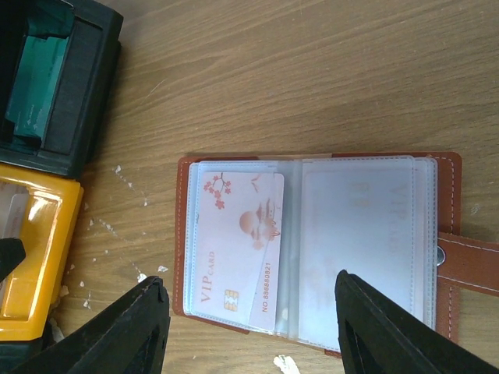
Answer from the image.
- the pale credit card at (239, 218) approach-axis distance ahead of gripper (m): 0.079
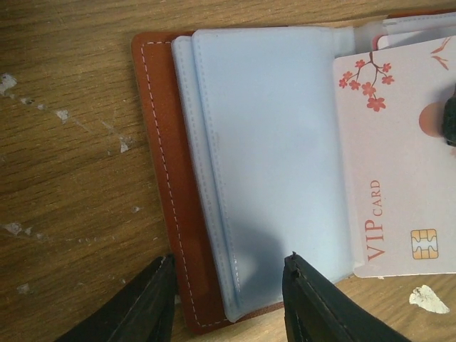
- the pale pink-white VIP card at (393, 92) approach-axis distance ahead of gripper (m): 0.037
